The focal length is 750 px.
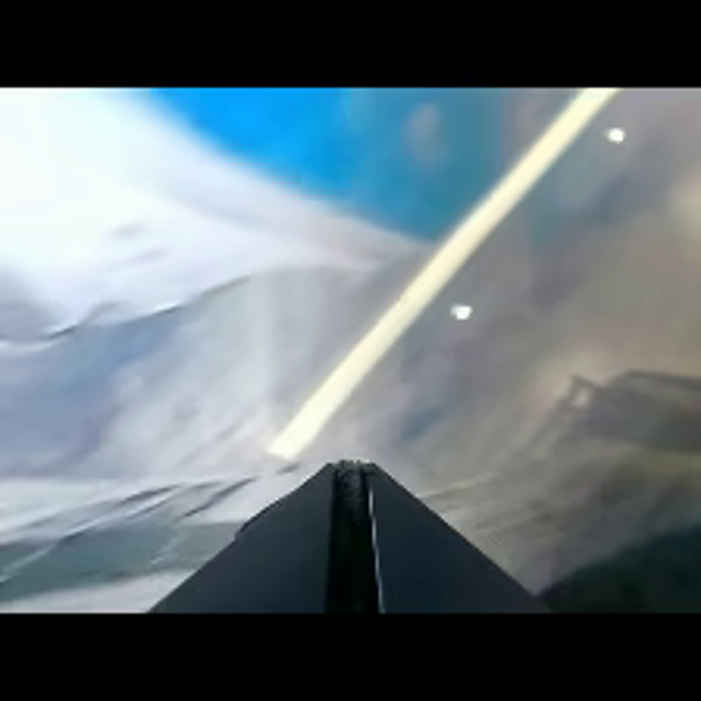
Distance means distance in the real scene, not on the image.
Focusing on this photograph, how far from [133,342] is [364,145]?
3.15 inches

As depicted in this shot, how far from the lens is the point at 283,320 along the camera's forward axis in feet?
0.68

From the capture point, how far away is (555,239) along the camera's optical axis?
11.44 inches

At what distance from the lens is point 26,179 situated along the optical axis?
144mm

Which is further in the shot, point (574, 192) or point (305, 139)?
point (574, 192)

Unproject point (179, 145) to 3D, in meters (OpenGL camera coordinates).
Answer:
(-0.032, 0.047, -0.162)

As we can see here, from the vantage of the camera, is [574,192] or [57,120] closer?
[57,120]

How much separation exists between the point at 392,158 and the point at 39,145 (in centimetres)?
9.9

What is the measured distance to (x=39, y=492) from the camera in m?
0.17

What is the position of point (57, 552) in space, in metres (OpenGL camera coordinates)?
(-0.067, -0.047, -0.185)

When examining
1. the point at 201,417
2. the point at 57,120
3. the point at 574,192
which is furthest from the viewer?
the point at 574,192

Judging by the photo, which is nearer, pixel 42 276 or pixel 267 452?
pixel 42 276

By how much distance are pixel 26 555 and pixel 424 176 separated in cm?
14.8

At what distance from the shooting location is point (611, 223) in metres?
0.32

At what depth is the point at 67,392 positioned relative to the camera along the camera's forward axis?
6.66 inches

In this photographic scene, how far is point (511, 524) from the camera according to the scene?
37.5 centimetres

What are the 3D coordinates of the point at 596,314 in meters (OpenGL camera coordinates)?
(0.122, 0.022, -0.344)

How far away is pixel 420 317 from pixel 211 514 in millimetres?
94

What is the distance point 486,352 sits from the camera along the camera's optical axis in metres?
0.29

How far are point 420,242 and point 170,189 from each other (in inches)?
3.67

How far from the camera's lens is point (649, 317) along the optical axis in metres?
0.39

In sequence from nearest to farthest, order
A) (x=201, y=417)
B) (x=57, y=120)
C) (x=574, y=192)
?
(x=57, y=120) < (x=201, y=417) < (x=574, y=192)
